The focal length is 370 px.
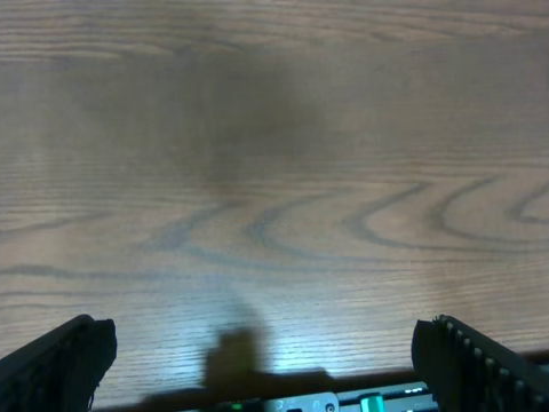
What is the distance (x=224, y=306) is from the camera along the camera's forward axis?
1.294 feet

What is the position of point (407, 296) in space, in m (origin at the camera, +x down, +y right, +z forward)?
(0.100, 0.146, 0.412)

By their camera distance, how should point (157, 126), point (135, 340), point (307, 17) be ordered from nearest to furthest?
point (135, 340) → point (157, 126) → point (307, 17)

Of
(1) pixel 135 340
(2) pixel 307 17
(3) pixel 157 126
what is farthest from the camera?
(2) pixel 307 17

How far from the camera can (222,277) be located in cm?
39.8

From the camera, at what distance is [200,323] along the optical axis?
0.390 meters

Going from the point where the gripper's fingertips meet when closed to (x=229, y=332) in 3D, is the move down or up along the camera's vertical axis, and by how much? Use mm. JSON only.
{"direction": "down", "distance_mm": 100}

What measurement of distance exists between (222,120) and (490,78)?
1.087ft

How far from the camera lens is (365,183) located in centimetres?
42.6

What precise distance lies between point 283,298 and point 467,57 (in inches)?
14.46

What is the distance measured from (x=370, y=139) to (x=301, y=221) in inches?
4.97

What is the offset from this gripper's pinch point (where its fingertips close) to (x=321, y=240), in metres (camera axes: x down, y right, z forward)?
(0.005, 0.055, 0.317)

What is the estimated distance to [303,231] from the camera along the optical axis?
41.2 cm

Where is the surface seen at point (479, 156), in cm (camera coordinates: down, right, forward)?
(-5.9, 24.2, 44.2)

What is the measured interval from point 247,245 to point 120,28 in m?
0.294

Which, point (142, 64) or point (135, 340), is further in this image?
point (142, 64)

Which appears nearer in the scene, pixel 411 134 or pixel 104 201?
pixel 104 201

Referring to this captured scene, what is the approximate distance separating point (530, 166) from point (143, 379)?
1.636ft

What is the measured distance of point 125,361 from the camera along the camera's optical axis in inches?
14.90

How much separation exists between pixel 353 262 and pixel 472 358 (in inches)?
13.34

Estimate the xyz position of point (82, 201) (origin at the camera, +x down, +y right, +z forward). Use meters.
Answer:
(-0.004, -0.208, 0.397)

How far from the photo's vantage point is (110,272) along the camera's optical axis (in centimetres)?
38.9

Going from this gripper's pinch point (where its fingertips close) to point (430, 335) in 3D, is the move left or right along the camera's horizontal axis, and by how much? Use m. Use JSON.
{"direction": "right", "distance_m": 0.043}

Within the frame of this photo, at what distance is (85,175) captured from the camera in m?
0.401

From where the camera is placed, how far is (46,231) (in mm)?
390

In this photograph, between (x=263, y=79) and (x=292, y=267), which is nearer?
(x=292, y=267)

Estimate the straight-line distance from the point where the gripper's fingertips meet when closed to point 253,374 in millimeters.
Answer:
326
